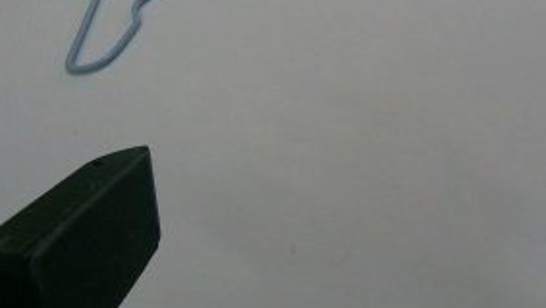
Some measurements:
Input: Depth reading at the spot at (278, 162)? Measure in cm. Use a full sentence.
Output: Relative to the camera, the spot at (278, 162) sits at a depth of 22.6 cm.
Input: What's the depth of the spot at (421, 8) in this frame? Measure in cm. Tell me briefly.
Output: The spot at (421, 8) sits 27.1 cm from the camera.
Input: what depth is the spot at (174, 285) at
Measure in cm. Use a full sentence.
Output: The spot at (174, 285) has a depth from the camera of 20.1 cm.
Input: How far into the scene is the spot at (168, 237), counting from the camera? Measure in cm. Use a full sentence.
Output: Measured from the camera, the spot at (168, 237) is 21.4 cm away.
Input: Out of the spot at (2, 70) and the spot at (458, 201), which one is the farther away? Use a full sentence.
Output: Of the spot at (2, 70) and the spot at (458, 201), the one sitting further away is the spot at (2, 70).
